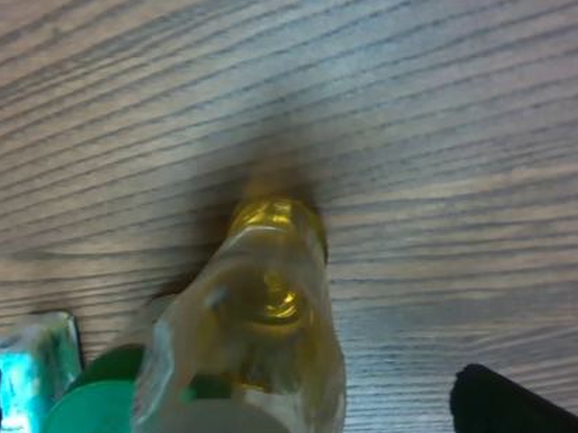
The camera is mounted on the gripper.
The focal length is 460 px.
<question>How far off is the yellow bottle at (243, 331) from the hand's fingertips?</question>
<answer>~1.4 centimeters</answer>
